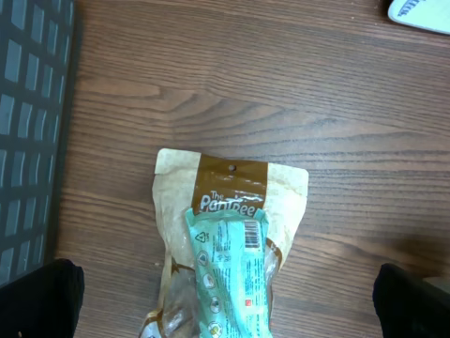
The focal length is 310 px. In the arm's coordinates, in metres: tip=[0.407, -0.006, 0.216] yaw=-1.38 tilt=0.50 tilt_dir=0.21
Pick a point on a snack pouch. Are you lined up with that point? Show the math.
Snack pouch: at (229, 216)
Going straight down, the gripper lands at: (225, 215)
Gap right in the image ~ 0.003 m
Gap up in the image ~ -0.001 m
Image right, in the arm's axes = (cos(yaw), sin(yaw)) = (cos(-1.38), sin(-1.38)) = (0.190, -0.982)
Image up, in the arm's axes = (-sin(yaw), cos(yaw)) = (0.982, 0.190)
Move = gap right * image right + gap up * image up = 0.003 * (0.190, -0.982) + (-0.001) * (0.982, 0.190) = (0.000, -0.003) m
Target = tip + move = (0.407, -0.006) + (0.000, -0.003) = (0.407, -0.009) m
Distance to move = sqrt(0.000**2 + (-0.003)**2) = 0.003 m
Lined up (within 0.02 m)? 0.003 < 0.02, so yes
